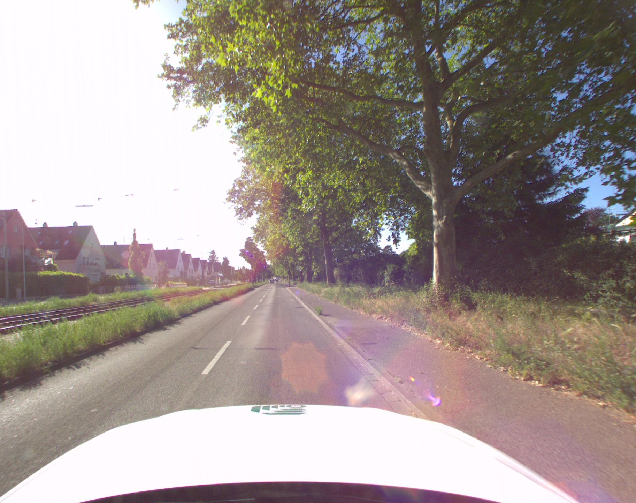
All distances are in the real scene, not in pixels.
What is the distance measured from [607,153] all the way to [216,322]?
36.7 ft

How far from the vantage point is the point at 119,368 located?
5.64m

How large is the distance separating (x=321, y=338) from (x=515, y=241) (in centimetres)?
1083

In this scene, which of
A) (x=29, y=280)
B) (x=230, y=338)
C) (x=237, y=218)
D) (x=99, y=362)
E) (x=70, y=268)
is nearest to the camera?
(x=99, y=362)

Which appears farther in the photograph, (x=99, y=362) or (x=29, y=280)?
(x=29, y=280)

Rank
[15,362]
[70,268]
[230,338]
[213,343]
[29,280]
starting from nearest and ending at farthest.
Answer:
[15,362], [213,343], [230,338], [29,280], [70,268]

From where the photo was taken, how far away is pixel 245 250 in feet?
239

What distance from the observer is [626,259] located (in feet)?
36.1

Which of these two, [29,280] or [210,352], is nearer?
[210,352]

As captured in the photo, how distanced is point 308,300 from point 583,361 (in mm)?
18930

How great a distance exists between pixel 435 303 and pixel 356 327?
7.36 ft

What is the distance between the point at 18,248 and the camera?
35.8 meters

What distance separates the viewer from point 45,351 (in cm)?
548

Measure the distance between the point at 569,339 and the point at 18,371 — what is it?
8357 mm

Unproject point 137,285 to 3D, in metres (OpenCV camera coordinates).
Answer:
(-31.38, 5.76, 54.60)

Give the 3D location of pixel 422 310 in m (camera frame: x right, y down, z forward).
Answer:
(2.73, 1.59, 9.51)

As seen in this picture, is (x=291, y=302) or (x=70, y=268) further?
(x=70, y=268)

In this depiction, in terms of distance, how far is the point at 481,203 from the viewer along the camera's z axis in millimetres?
15195

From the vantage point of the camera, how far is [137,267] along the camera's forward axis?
55.8 meters

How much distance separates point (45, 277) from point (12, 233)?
8.98 m

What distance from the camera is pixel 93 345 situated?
680cm

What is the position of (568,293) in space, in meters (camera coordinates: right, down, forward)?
(8.36, 1.45, 12.67)

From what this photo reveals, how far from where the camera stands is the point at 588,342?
568 centimetres
